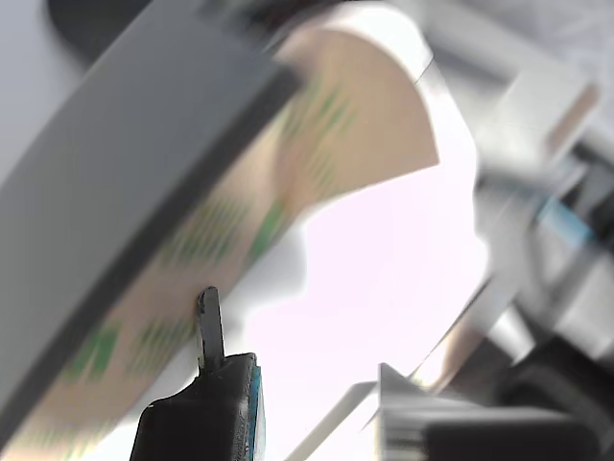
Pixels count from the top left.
the point at 491,187 compared to the point at 236,54, nearer - The point at 236,54
the point at 395,334 z distance from camera - 7 inches
sensor-to-point at 358,254 distance - 6 inches
nearer item, the point at 346,332 vs the point at 523,90 - The point at 523,90
